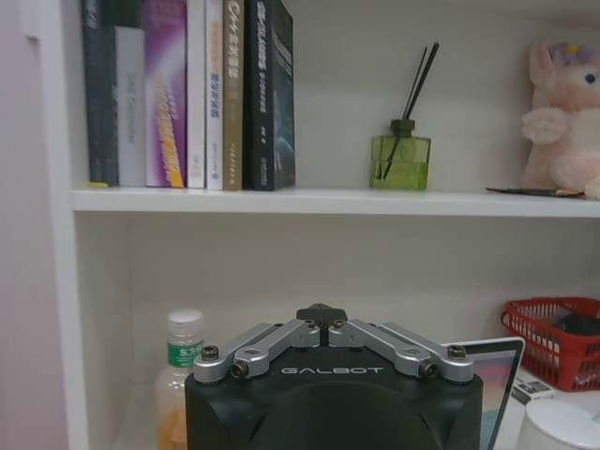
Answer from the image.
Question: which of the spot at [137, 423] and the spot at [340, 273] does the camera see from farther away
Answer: the spot at [340, 273]

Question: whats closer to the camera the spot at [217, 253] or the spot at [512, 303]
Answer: the spot at [217, 253]

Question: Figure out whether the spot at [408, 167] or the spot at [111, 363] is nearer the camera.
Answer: the spot at [111, 363]

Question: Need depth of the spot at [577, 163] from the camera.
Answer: 57.6 centimetres

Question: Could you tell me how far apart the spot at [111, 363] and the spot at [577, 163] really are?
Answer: 74.2 centimetres

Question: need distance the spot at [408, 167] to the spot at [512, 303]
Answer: 38.8 centimetres

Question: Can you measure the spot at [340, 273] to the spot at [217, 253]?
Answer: 22.4 centimetres

